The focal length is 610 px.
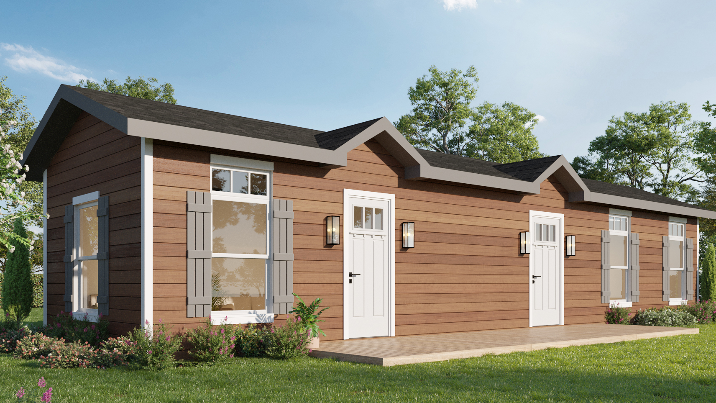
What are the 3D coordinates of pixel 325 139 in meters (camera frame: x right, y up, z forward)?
(-0.52, 0.98, 9.75)

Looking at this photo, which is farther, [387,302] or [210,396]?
[387,302]

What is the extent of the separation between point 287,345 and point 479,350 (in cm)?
270

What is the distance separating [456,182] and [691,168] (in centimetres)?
2710

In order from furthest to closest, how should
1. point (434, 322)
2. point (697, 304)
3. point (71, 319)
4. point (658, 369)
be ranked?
point (697, 304)
point (434, 322)
point (71, 319)
point (658, 369)

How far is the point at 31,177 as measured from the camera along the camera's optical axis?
11.2 metres

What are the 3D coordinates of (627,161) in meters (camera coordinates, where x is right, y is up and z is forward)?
(14.42, 2.13, 33.22)

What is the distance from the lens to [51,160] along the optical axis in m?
10.3

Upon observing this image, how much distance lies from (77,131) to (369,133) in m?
4.59

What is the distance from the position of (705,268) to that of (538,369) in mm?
14053

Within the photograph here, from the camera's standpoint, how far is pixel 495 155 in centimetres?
2978

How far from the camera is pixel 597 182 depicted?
1590cm

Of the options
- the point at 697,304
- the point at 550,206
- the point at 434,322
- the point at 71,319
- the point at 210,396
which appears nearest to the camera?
the point at 210,396

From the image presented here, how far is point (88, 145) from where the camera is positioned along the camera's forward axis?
9037 mm

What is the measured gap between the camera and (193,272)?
25.6ft

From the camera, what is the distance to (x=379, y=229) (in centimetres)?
997

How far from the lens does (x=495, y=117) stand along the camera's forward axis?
3050 centimetres

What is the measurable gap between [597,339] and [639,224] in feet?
20.0

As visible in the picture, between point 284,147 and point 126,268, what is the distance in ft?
8.73

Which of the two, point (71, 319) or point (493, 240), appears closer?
point (71, 319)

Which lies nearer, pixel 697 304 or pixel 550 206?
pixel 550 206

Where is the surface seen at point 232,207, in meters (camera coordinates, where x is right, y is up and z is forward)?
(-3.13, -0.16, 14.95)

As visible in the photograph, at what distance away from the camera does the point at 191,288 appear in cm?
778
